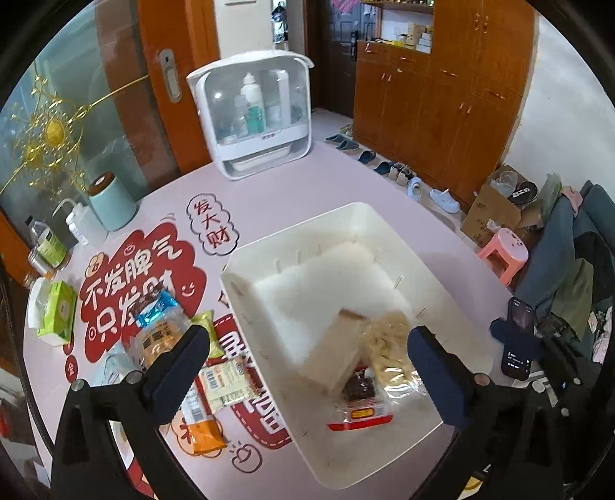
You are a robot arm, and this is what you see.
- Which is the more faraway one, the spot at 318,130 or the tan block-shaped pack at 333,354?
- The spot at 318,130.
